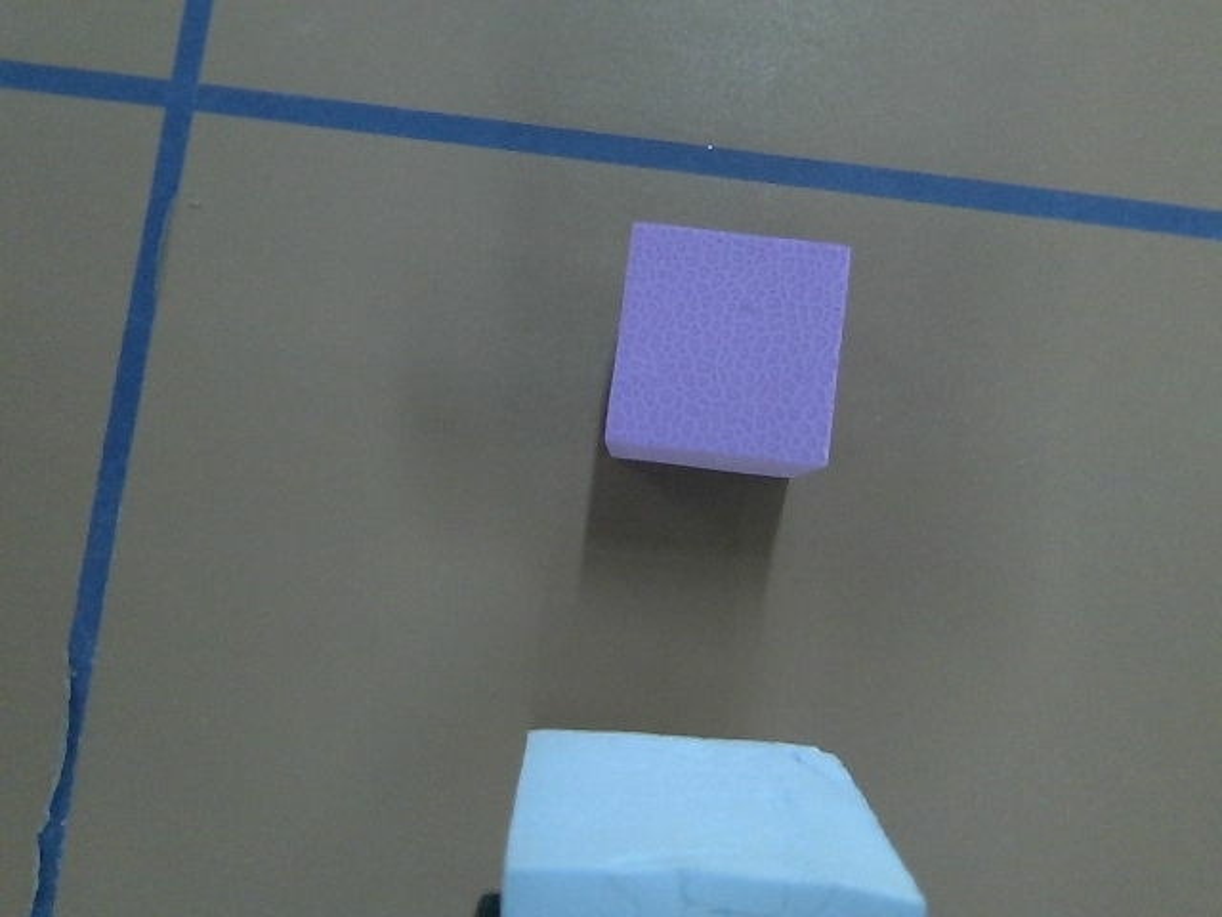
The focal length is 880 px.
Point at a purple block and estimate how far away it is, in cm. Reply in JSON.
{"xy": [732, 319], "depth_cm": 23.9}
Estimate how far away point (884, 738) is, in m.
0.291
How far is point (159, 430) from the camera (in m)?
0.303
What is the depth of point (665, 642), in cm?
29.5
